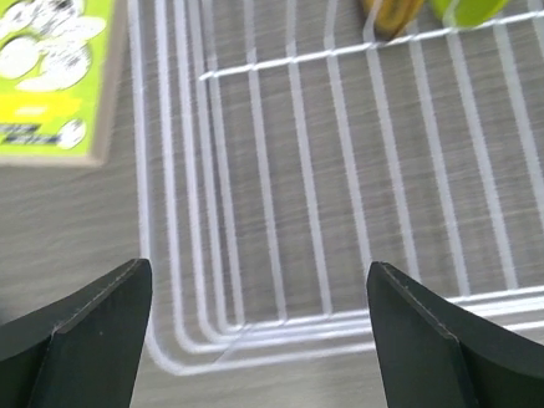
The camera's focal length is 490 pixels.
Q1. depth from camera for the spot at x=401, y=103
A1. 37.1 centimeters

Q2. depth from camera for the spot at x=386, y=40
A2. 34.5 centimeters

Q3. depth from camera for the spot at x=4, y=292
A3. 38.4 centimeters

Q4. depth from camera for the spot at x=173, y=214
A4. 37.6 centimeters

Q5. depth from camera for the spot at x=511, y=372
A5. 6.5 centimeters

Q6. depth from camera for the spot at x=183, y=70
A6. 40.7 centimeters

